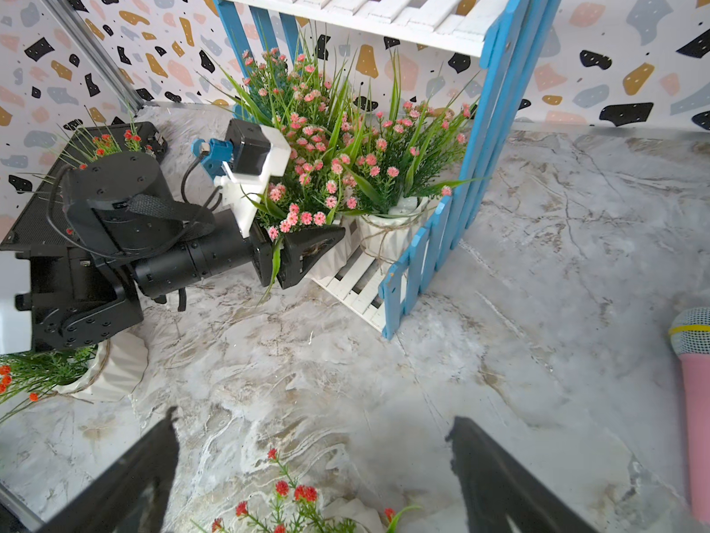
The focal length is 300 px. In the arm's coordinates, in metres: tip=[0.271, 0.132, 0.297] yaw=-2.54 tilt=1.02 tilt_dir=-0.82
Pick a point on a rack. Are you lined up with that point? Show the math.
Rack: pixel (490, 115)
Where the gripper would land if lowered straight down: (375, 449)
Gap right in the picture ≈ 0.116 m
Gap up in the picture ≈ 0.195 m
Picture right, in the arm's axes = (cos(yaw), sin(yaw)) = (cos(-2.54), sin(-2.54)) = (-0.824, -0.566)
Picture up, in the arm's axes = (-sin(yaw), cos(yaw)) = (0.566, -0.824)
Move = gap right * picture right + gap up * picture up = 0.116 * (-0.824, -0.566) + 0.195 * (0.566, -0.824) = (0.015, -0.226) m
Goal = tip + move = (0.271, 0.132) + (0.015, -0.226) = (0.286, -0.094) m
Distance to move = sqrt(0.015^2 + (-0.226)^2) = 0.226 m
Lined up (within 0.02 m)? 0.226 >= 0.02, so no
